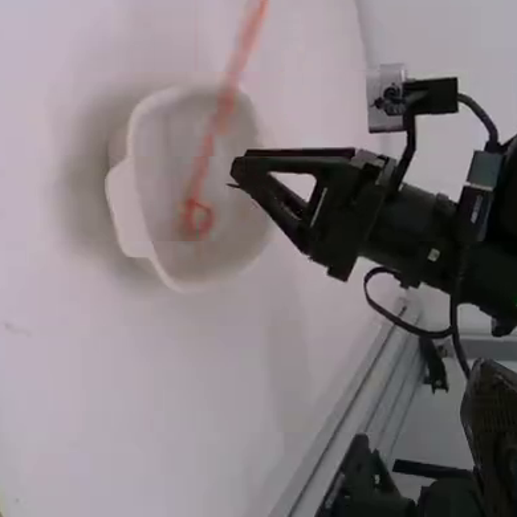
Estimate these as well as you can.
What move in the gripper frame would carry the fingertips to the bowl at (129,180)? Left: 4.9 centimeters, down: 5.6 centimeters, forward: 22.5 centimeters
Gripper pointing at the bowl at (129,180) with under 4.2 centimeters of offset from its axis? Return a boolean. False
